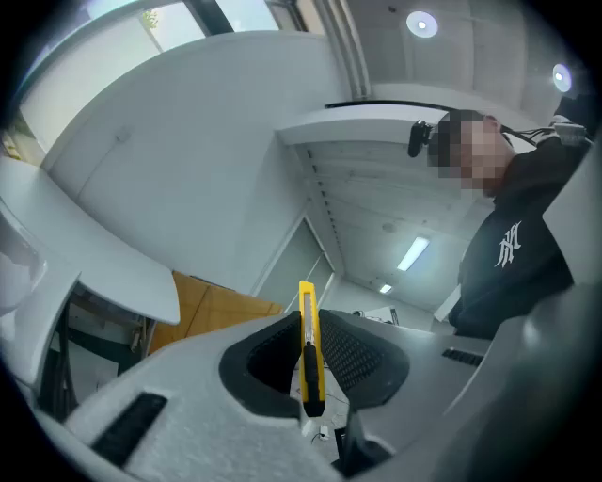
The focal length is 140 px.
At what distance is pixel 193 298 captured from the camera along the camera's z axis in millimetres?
1038

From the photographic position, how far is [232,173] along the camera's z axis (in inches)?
45.90

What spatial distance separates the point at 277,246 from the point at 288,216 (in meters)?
0.443

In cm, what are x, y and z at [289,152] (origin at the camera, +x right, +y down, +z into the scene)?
(-18.4, -109.5, 161.6)

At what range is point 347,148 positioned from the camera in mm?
1410

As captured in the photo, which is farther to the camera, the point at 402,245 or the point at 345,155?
the point at 402,245

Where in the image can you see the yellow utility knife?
(309, 351)

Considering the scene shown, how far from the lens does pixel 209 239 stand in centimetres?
117.5

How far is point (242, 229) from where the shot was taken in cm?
144.6

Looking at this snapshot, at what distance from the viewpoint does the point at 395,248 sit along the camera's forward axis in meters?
2.500

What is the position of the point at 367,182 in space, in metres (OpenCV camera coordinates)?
(0.813, -0.744, 1.662)

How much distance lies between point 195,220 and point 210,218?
0.445 feet

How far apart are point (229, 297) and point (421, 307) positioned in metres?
5.790

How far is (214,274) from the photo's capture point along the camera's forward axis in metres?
1.307

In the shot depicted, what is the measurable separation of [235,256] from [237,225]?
13.80 inches

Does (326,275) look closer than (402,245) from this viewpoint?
No

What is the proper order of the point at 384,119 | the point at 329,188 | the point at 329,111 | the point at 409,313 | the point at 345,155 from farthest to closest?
the point at 409,313 → the point at 329,188 → the point at 345,155 → the point at 329,111 → the point at 384,119

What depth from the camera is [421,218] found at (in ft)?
5.284
